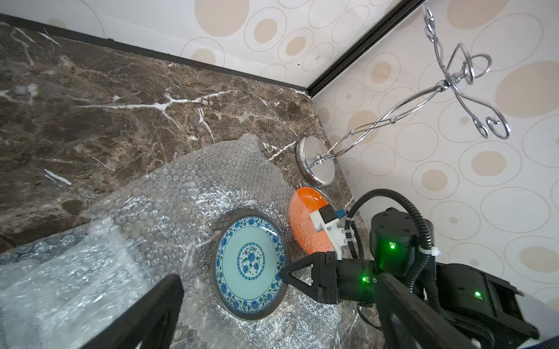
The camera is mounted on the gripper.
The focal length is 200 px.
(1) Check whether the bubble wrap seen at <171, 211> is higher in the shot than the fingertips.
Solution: Yes
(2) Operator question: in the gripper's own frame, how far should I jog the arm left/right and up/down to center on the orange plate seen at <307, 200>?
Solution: Right by 0.071 m; down by 0.169 m
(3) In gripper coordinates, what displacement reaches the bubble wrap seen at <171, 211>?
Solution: Left by 0.151 m; down by 0.084 m; forward by 0.167 m
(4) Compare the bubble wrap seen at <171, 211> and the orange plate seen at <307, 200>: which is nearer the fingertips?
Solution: The bubble wrap
